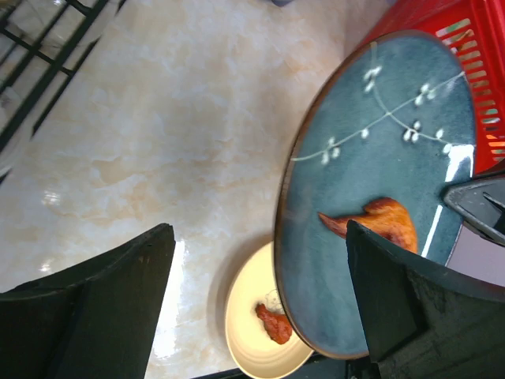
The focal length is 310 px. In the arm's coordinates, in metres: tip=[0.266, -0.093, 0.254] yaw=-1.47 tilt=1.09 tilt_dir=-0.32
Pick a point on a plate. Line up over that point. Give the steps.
Plate: pixel (388, 128)
Where the gripper would land: (127, 219)
Gap right in the picture ≈ 0.103 m
Gap up in the picture ≈ 0.064 m
Picture right, in the arm's axes = (cos(yaw), sin(yaw)) = (cos(-1.47), sin(-1.47)) = (0.101, -0.995)
Picture up, in the arm's axes = (-sin(yaw), cos(yaw)) = (0.995, 0.101)
Move = gap right × picture right + gap up × picture up = 0.103 × (0.101, -0.995) + 0.064 × (0.995, 0.101) = (0.074, -0.096) m
Goal = tip + move = (0.266, -0.093) + (0.074, -0.096) = (0.340, -0.189) m
Length of the move = √(0.074² + (-0.096)²) = 0.121 m
Lined up to begin with (within 0.02 m)? 0.121 ≥ 0.02, so no
